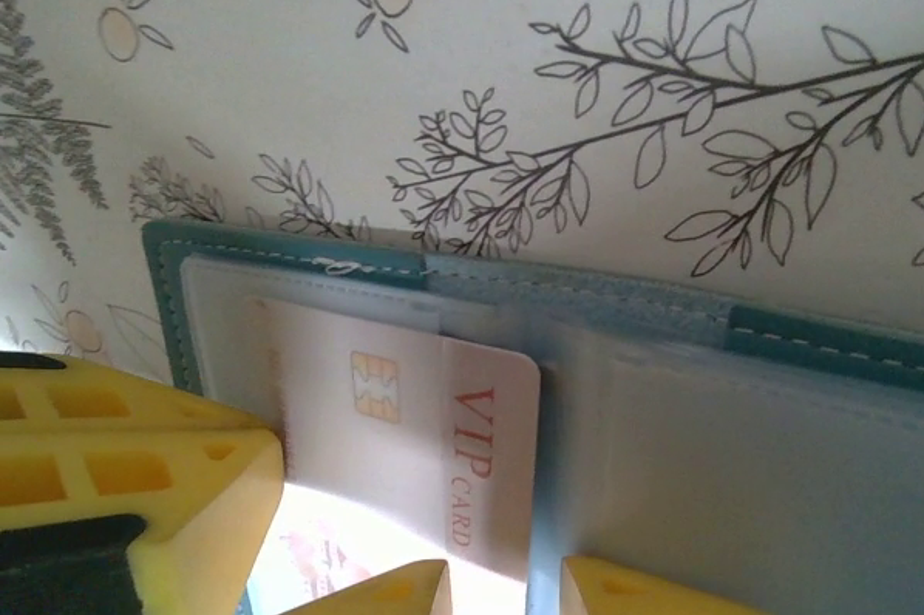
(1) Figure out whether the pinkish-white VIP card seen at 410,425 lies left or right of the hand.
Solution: left
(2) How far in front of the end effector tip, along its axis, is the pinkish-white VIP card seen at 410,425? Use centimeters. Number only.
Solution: 1.2
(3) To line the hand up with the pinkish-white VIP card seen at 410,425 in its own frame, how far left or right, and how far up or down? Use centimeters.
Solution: 1.5 to the left, 2.1 up
